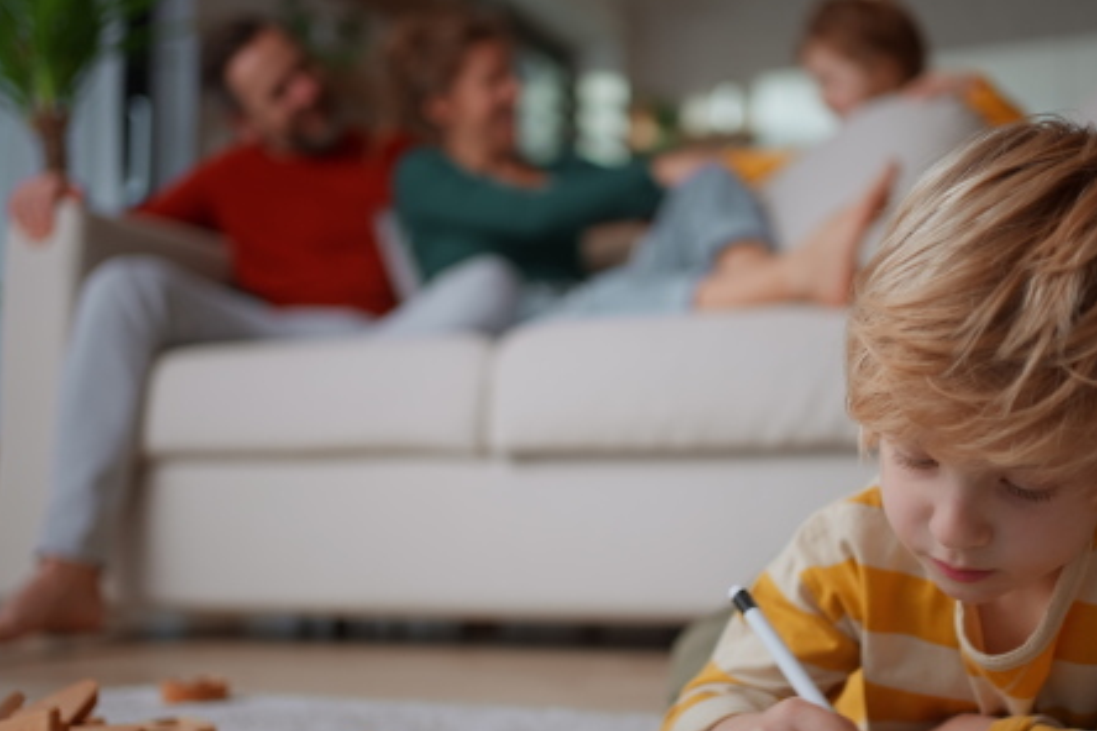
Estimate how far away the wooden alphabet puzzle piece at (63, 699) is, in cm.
95.8
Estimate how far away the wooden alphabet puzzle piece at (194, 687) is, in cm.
122.2
